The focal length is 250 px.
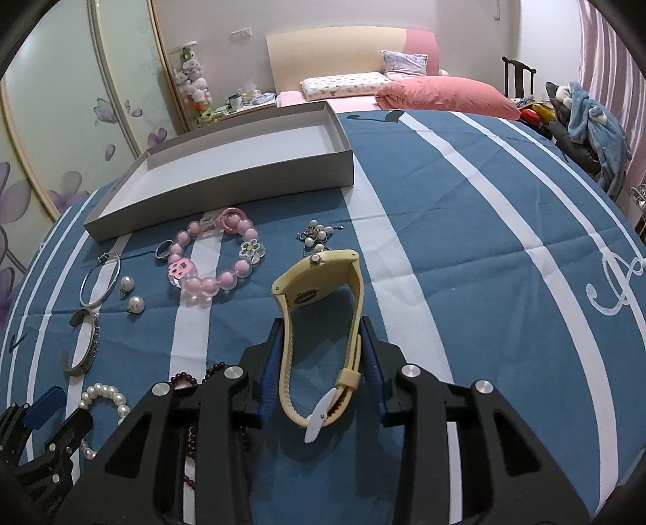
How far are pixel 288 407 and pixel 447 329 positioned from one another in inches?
3.58

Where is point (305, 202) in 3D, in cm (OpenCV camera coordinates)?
(-1.4, -4.9, 20.5)

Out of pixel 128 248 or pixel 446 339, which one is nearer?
pixel 446 339

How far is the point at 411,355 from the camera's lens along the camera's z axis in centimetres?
11.5

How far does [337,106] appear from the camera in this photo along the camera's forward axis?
132.4 cm

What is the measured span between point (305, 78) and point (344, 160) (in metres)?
2.051

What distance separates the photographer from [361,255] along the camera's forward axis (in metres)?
0.161

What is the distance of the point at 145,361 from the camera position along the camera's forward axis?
12.4 centimetres

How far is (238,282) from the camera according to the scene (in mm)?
158

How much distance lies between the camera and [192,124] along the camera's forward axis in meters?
1.729

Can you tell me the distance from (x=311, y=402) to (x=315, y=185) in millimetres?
169

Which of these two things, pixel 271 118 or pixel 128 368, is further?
pixel 271 118

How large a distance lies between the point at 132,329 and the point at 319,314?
0.464 feet

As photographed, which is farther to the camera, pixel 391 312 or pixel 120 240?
pixel 120 240

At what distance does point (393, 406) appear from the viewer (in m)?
0.065

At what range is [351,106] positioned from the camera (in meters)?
1.299

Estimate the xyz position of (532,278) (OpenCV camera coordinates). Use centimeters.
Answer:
(14.9, 1.1, 13.0)

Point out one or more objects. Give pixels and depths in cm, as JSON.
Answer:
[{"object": "pale yellow watch", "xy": [319, 279], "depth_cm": 12.3}]
